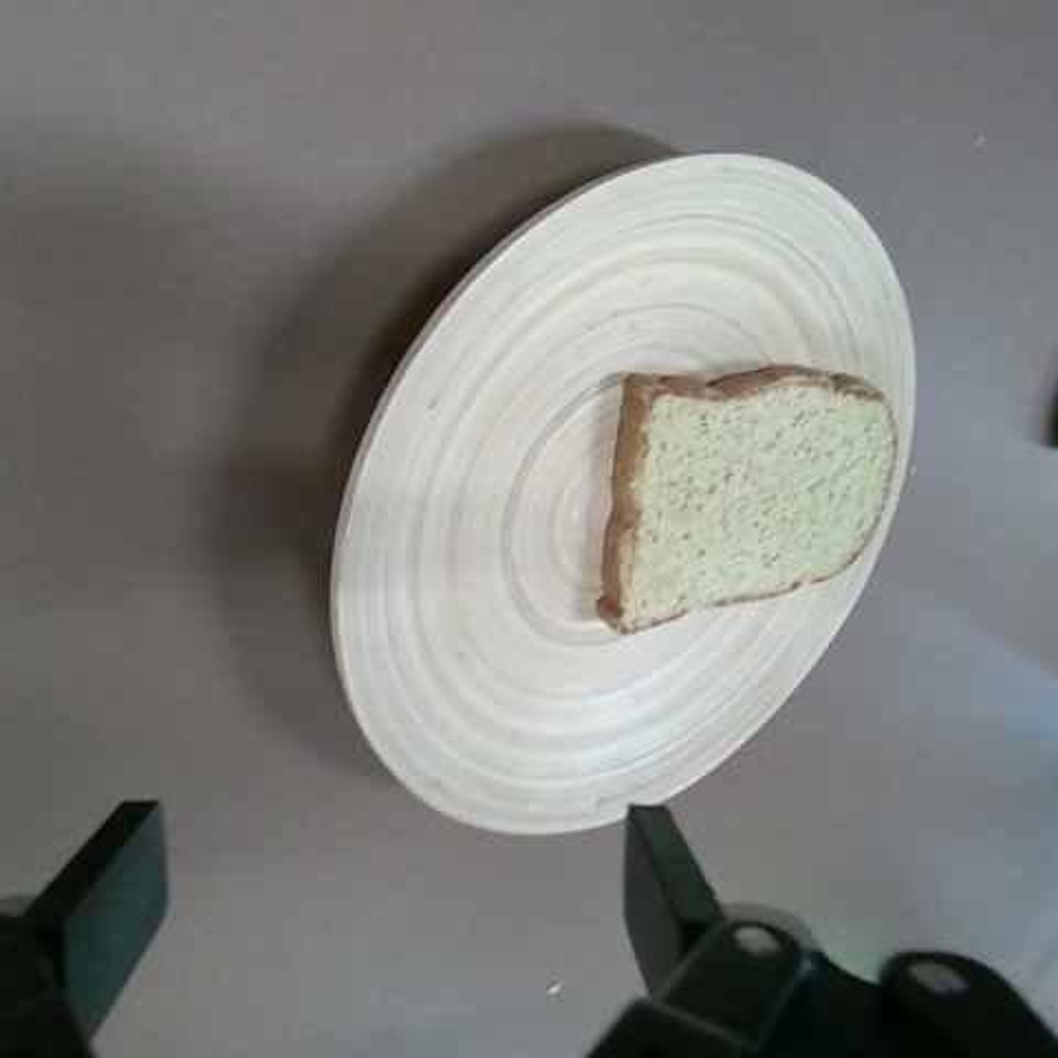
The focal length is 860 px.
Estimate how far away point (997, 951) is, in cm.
98.5
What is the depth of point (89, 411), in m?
0.273
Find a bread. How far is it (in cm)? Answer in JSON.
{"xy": [752, 479], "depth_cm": 38.7}
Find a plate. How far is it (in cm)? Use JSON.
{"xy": [525, 717], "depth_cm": 39.8}
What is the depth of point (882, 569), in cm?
54.2
